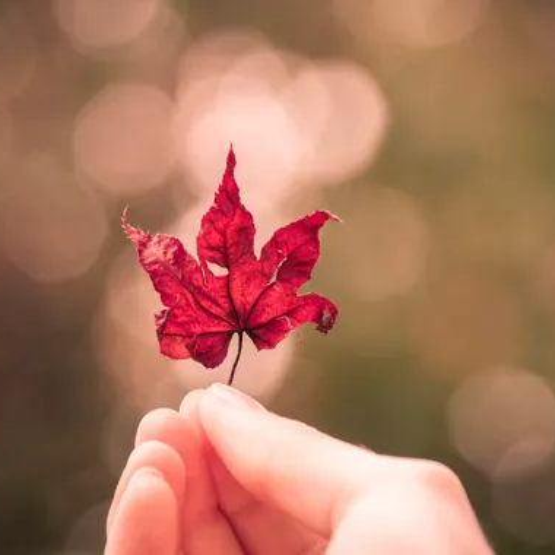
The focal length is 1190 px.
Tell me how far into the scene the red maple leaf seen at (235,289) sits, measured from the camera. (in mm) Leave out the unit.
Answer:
272
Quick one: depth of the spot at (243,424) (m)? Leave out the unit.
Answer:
0.256
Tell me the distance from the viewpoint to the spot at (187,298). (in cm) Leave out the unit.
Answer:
27.3
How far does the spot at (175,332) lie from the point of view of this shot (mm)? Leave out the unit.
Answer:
273
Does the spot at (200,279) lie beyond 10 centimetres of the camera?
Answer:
yep
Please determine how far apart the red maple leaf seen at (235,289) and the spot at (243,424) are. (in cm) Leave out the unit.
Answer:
3.3
